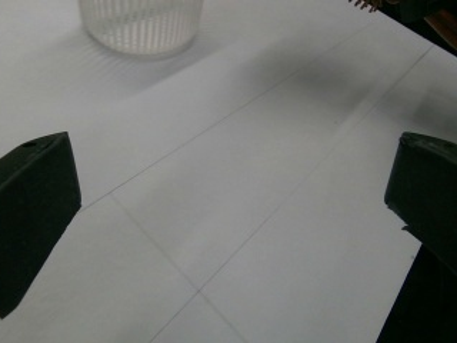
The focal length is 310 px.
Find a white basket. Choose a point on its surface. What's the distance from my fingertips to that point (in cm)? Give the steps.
Where the fingertips would meet: at (226, 158), depth ~ 10.8 cm
White basket: at (140, 26), depth ~ 28.0 cm
Forward = object depth - fingertip depth = 28.0 - 10.8 = 17.2 cm
Right of the fingertips ~ -7.0 cm
Down from the fingertips ~ -12.7 cm
Straight-line distance = sqrt(forward**2 + right**2 + down**2) = sqrt(17.2**2 + (-7.0)**2 + (-12.7)**2) = 22.5 cm
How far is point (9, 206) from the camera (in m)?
0.06
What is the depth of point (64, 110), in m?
0.25
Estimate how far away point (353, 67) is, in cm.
40.4
